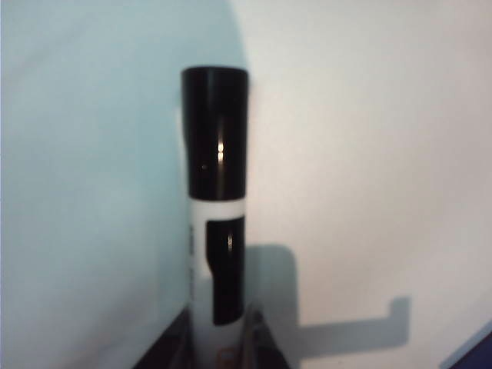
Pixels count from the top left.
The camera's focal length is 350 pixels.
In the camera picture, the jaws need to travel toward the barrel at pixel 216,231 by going up.
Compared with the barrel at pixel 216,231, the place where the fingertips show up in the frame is lower.
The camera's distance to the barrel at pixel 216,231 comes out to 8.3 centimeters.
